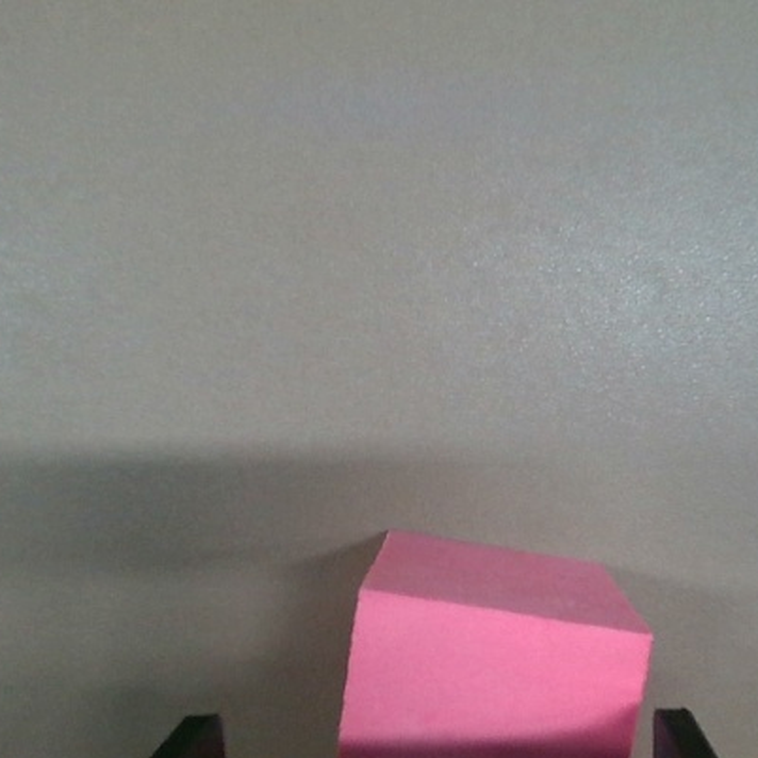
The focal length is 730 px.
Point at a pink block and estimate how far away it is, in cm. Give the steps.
Position in the image: (498, 660)
Edges: (345, 699), (630, 740)
Apparent size = sqrt((630 - 345)^2 + (740 - 699)^2) = 288 px
True size ≈ 5.5 cm
Distance = focal length * true size / apparent size = 730 * 5.5 / 288 = 13.9 cm
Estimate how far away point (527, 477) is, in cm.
19.7
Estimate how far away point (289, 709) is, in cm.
19.9
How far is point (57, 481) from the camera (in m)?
0.191
